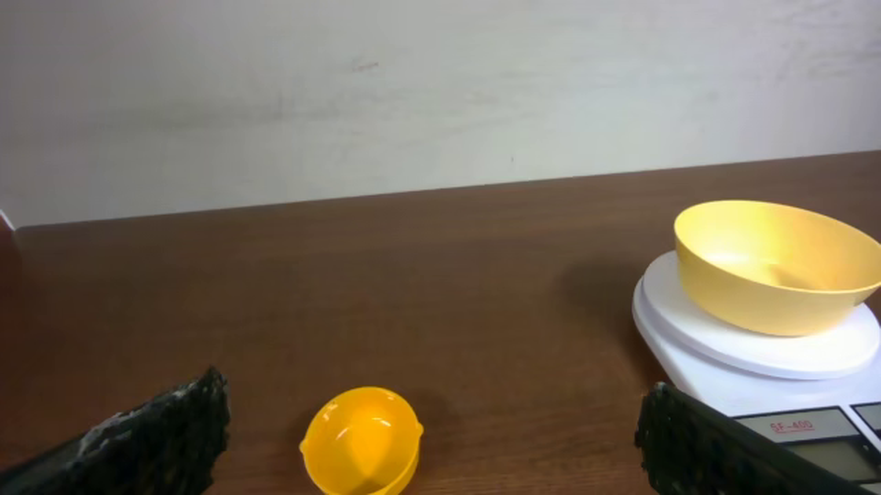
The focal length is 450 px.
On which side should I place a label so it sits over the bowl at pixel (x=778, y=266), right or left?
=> right
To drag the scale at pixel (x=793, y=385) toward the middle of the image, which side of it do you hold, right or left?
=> left
